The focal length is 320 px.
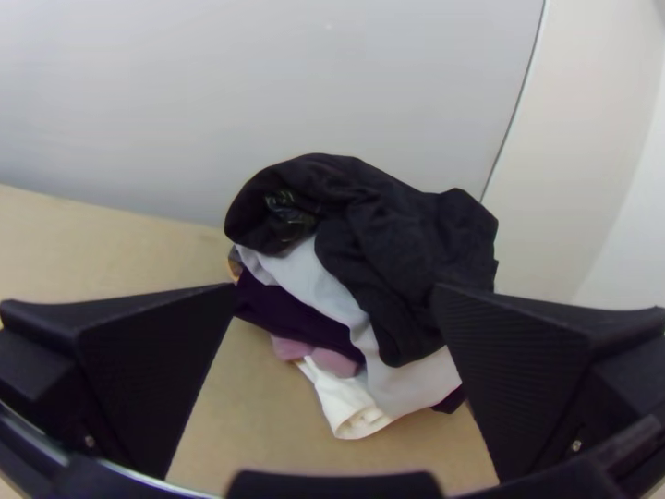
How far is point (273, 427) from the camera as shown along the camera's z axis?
0.847ft

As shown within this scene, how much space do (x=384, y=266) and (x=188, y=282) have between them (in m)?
0.283

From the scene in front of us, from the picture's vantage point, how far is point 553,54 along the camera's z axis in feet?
1.716

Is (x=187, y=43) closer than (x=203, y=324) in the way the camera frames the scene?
No

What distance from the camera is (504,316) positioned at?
66 millimetres

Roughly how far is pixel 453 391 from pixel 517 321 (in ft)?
0.784

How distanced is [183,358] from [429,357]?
20.4 centimetres

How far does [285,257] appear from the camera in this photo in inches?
11.25

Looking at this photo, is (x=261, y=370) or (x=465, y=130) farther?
(x=465, y=130)

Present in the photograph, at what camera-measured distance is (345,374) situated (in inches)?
11.11

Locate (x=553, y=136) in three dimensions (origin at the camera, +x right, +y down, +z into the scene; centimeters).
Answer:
(59.3, -28.3, 65.5)

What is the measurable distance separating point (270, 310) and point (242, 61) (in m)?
0.392

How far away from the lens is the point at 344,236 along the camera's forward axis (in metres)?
0.247

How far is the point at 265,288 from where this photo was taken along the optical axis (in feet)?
1.034

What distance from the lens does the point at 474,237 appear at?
26.7cm

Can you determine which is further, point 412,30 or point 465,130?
point 465,130

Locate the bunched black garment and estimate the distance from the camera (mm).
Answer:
(392,249), 217 mm

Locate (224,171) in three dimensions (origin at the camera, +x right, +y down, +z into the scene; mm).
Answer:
(-191, -135, 527)
